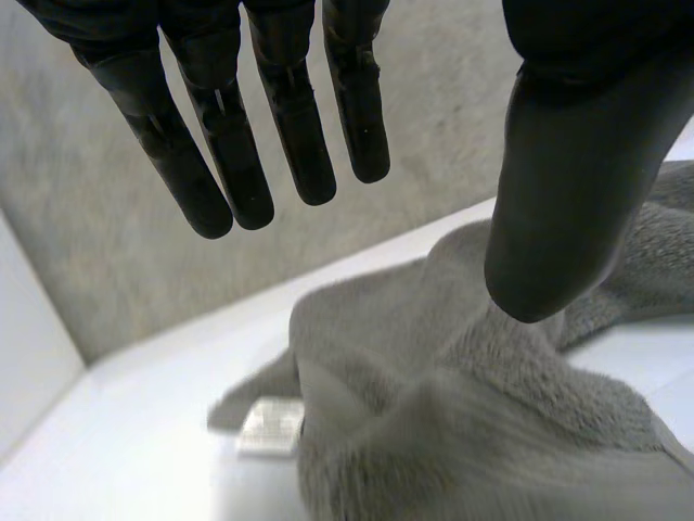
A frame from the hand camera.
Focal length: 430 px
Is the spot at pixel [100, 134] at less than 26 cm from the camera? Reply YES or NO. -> NO
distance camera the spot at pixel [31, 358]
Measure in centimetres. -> Somewhere near 51.9 cm.
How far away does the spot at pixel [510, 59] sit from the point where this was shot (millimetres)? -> 728 mm or so.
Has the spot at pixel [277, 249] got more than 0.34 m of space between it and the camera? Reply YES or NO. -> YES
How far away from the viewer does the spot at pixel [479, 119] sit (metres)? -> Roughly 0.732 m.
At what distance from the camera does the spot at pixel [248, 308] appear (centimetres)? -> It's roughly 61.6 cm from the lens.
